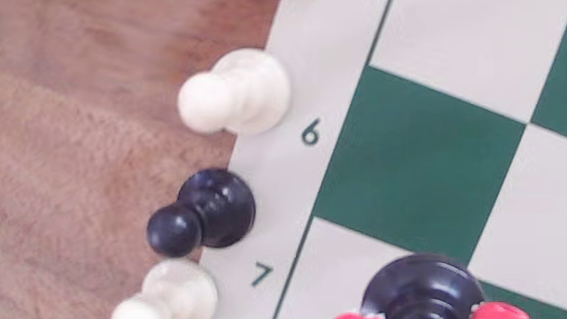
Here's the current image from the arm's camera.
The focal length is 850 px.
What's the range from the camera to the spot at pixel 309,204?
0.189 metres.
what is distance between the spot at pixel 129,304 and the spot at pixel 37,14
0.073 metres.
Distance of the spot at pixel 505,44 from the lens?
0.175 metres.
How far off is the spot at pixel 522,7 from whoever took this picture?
0.172 metres.
